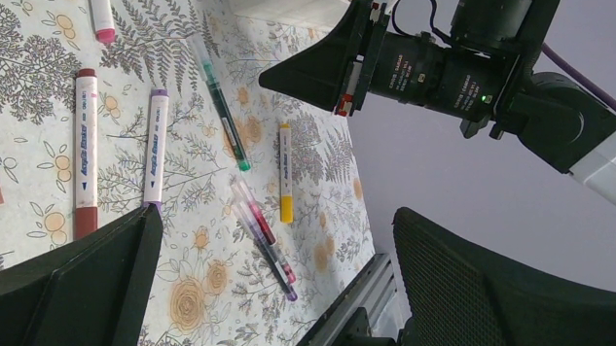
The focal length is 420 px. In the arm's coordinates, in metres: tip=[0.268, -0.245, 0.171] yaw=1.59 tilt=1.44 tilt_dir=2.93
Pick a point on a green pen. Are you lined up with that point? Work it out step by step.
Green pen: at (197, 43)
Spot straight below the gripper: (15, 255)
Gap right in the image ≈ 0.113 m
Gap up in the image ≈ 0.225 m
Image right, in the arm's axes = (cos(yaw), sin(yaw)) = (cos(1.59), sin(1.59)) = (-0.019, 1.000)
Image up, in the arm's axes = (-sin(yaw), cos(yaw)) = (-1.000, -0.019)
Move = gap right * image right + gap up * image up = 0.113 * (-0.019, 1.000) + 0.225 * (-1.000, -0.019) = (-0.227, 0.109) m
New position = tip + move = (0.268, -0.245) + (-0.227, 0.109) = (0.041, -0.136) m
Distance to move = sqrt((-0.227)^2 + 0.109^2) = 0.252 m
Lined up (within 0.02 m)? 0.252 >= 0.02, so no
